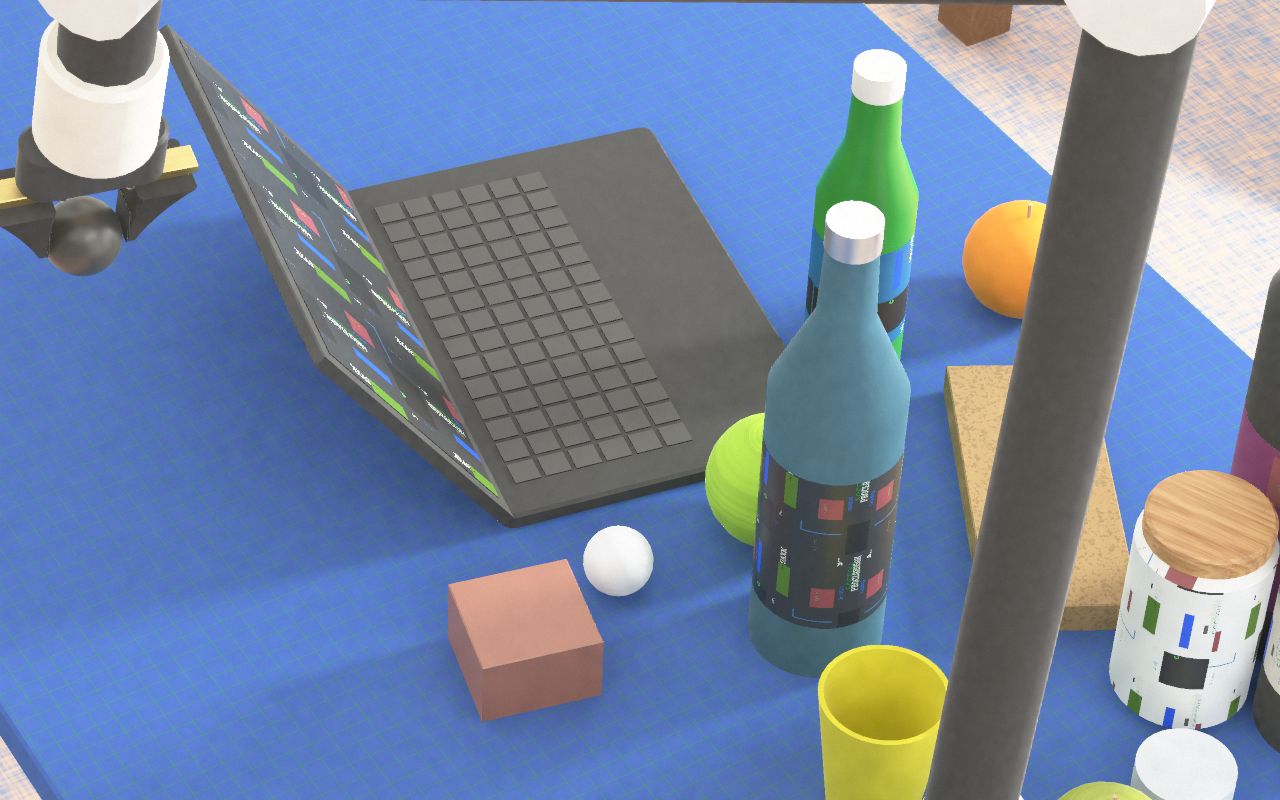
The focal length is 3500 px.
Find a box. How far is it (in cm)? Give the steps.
Pixel: (525, 640)
Opposite edges: (455, 655), (594, 623)
Apparent size = √((594 - 455)² + (655 - 623)²) = 143 px
Actual size ≈ 8.0 cm
Distance = focal length · actual size / apparent size = 3500 · 8.0 / 143 = 195.8 cm
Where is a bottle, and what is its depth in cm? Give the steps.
Pixel: (830, 464)
Opposite edges: (763, 431), (903, 447)
Apparent size = √((903 - 763)² + (447 - 431)²) = 141 px
Actual size ≈ 7.4 cm
Distance = focal length · actual size / apparent size = 3500 · 7.4 / 141 = 183.7 cm
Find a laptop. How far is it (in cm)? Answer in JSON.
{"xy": [508, 306], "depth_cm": 214.6}
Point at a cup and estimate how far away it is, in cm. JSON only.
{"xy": [879, 723], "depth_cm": 187.3}
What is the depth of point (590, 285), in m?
2.16
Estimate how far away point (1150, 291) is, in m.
2.20
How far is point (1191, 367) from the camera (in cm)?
214.6
